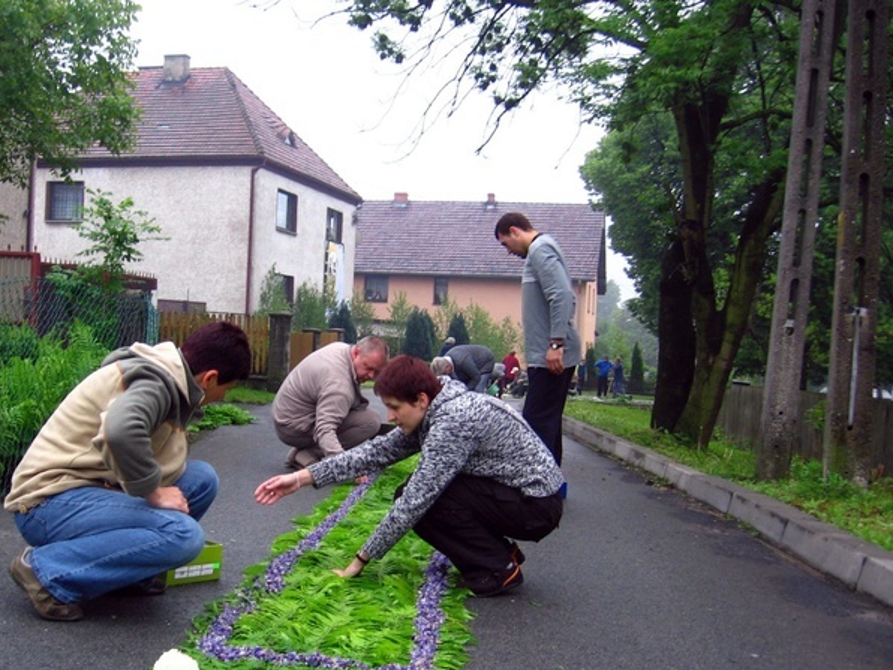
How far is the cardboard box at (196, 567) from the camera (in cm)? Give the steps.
Opposite edges: (166, 573), (222, 567)
Real span ≈ 28.0 cm
Span in the image = √((222 − 166)² + (573 − 567)²) = 56 px
Focal length ≈ 1040 px
Distance from the camera = focal length × real span ÷ span in the image = 1040 × 28.0 ÷ 56 = 520.0 cm
